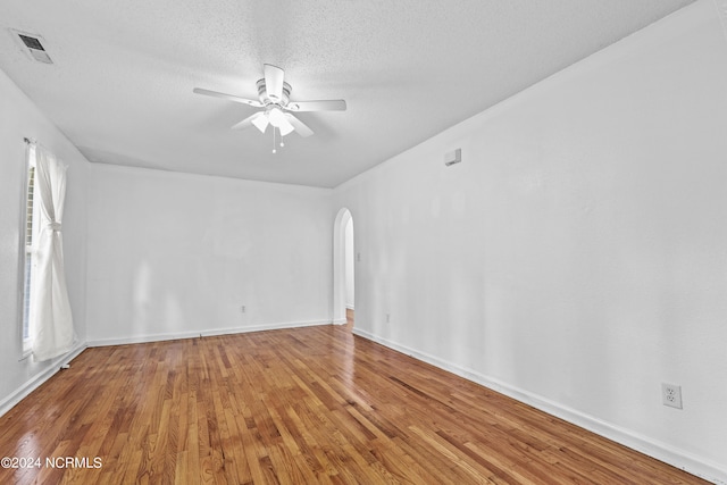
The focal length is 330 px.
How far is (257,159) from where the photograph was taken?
4.60m

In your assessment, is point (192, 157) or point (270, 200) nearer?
point (192, 157)

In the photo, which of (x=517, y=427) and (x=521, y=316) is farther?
(x=521, y=316)

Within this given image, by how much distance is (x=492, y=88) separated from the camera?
8.98ft

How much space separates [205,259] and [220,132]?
8.13 feet

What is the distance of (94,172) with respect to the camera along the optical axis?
15.5 ft

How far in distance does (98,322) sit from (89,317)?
0.13 m

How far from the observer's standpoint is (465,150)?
133 inches

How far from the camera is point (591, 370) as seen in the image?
7.45ft

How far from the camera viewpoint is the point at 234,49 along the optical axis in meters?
2.16

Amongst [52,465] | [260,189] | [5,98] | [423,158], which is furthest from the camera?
[260,189]

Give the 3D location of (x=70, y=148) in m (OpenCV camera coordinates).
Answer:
(-3.47, -1.12, 3.94)

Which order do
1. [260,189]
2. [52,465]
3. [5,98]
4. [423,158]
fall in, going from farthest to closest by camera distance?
[260,189] → [423,158] → [5,98] → [52,465]

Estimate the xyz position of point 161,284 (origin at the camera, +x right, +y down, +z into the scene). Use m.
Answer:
(-3.05, 0.64, 5.02)

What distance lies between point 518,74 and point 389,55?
41.0 inches

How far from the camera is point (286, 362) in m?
3.82

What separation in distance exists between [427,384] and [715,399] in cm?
193

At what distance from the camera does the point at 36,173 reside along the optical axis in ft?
9.80

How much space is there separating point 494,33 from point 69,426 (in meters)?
3.89

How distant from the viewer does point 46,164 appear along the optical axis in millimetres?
3102

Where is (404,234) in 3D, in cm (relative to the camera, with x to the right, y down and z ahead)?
(53, -10, 427)

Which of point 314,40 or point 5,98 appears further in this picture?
point 5,98

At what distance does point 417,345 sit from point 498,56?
3078 millimetres
